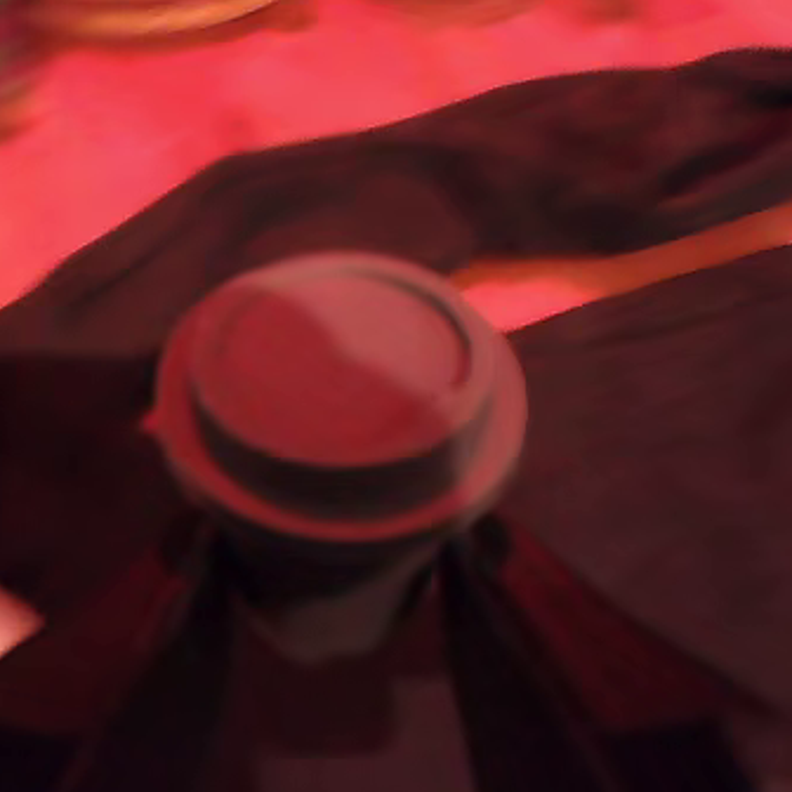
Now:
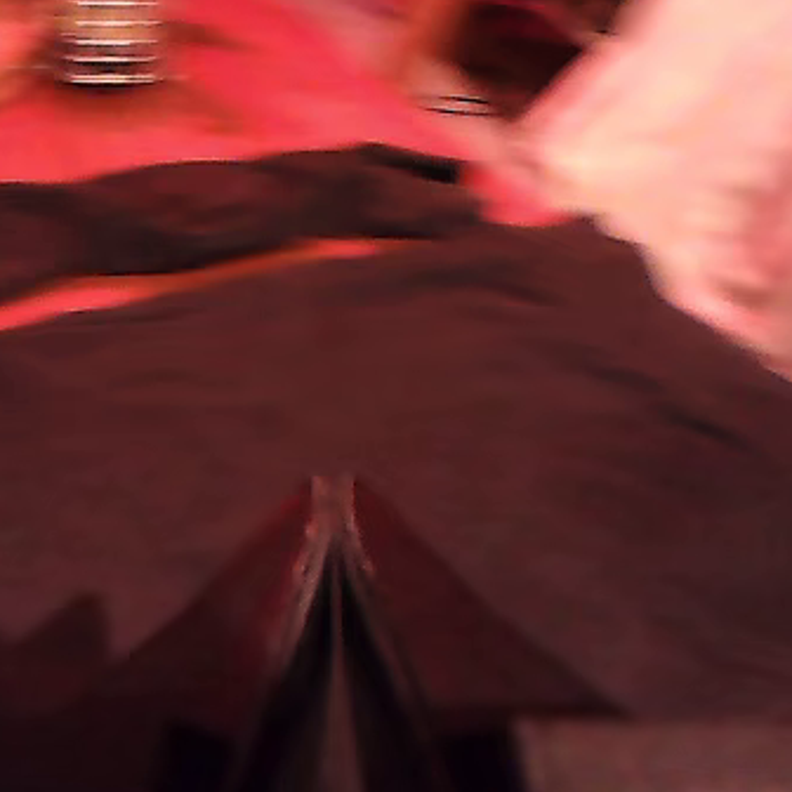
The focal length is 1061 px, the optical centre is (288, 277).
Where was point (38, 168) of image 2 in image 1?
[379, 88]
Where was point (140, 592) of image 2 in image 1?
out of view
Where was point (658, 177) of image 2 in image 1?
out of view
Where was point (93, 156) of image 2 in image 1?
[446, 67]
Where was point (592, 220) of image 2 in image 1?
out of view
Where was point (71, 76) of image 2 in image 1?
out of view
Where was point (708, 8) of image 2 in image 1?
out of view
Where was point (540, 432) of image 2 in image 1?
out of view
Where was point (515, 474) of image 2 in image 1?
out of view
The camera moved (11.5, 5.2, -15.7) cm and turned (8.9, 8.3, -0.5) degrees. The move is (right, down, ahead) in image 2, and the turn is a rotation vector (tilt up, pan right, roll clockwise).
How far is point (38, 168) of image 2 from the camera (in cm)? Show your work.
In image 1: (379, 88)
Lens distortion: small
Without the rotation = (379, 88) rotated by (-8.9, -8.3, 0.5) degrees = (225, 255)
Disparity in x = 225 - 38 = 187 px
Pixels from centre = 225 - 288 = -63 px
Depth = (focal length × move right - pixels from centre × move ahead) / disparity = (1061 × 11.5 - (-63) × (-15.7)) / 187 = (12201.5 - 989.1) / 187 = 11212.4 / 187 = 60.0 cm
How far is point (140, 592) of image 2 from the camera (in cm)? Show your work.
In image 1: out of view, so can't triangulate
Estimated depth ≈ 37.5 cm
